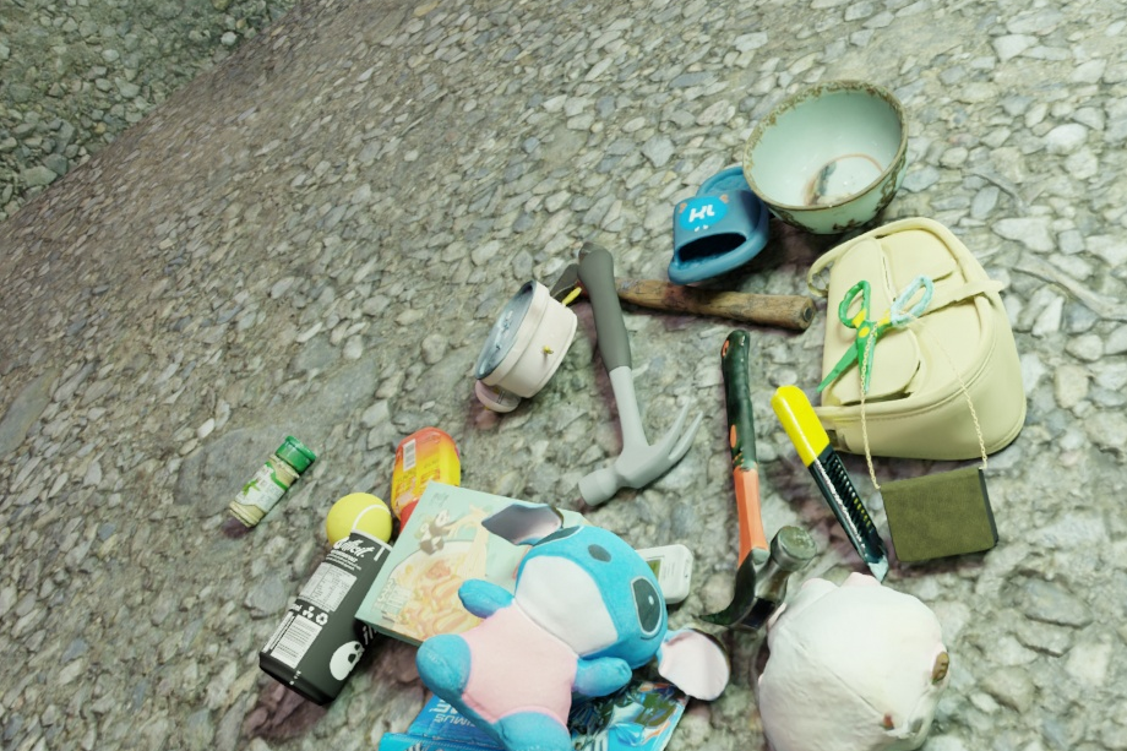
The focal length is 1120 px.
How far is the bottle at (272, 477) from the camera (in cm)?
127.9
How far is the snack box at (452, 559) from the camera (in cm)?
97.7
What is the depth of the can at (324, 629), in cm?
103.9
